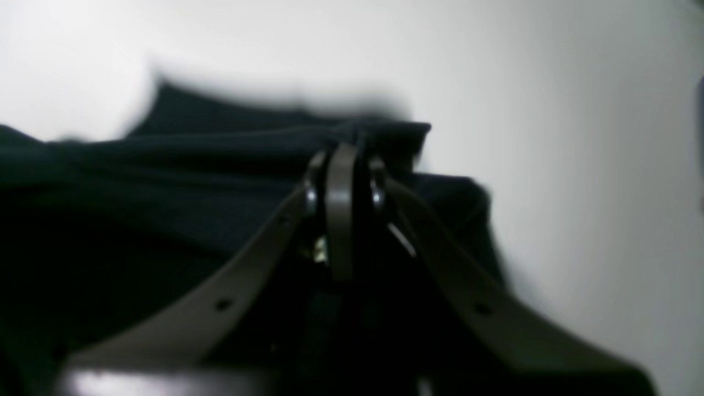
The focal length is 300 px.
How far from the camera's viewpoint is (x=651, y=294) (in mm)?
224

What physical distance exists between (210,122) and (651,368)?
0.36 meters

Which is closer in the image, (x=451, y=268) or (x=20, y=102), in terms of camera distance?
(x=451, y=268)

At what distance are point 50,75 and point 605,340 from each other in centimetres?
44.0

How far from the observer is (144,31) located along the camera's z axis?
22.8 centimetres

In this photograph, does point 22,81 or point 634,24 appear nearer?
point 22,81

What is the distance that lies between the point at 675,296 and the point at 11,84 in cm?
51.2

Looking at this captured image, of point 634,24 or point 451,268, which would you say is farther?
point 634,24

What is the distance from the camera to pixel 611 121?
25.7cm

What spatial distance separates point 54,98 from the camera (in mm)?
209

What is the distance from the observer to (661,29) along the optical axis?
0.29 meters

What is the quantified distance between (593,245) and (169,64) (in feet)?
1.15

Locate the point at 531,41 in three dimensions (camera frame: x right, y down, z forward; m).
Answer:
(0.159, -0.140, 0.267)

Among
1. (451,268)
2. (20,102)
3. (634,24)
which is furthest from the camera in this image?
(634,24)

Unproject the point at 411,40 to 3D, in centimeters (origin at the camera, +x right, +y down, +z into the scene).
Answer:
(4.9, -13.3, 25.3)

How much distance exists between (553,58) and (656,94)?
0.331ft

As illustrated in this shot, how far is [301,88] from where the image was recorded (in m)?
0.23

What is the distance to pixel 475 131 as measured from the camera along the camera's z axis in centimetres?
24.1

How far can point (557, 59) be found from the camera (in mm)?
265

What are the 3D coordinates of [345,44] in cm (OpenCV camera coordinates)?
(-0.6, -12.5, 24.5)

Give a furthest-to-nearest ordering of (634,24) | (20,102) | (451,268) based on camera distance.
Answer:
1. (634,24)
2. (20,102)
3. (451,268)

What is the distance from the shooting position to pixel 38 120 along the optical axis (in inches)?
8.04
